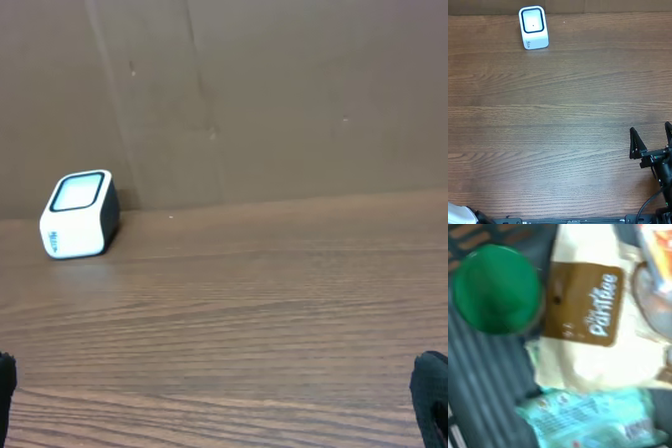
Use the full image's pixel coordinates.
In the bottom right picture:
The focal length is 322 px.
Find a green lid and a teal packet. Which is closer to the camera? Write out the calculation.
Green lid: at (496, 288), depth ≈ 23.6 cm
Teal packet: at (588, 426), depth ≈ 29.3 cm
Depths: 23.6 < 29.3
Closer to the camera: green lid
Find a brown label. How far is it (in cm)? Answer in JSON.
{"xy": [591, 315], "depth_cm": 27.3}
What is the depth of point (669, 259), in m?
0.281
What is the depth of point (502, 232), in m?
0.280
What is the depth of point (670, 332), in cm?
28.2
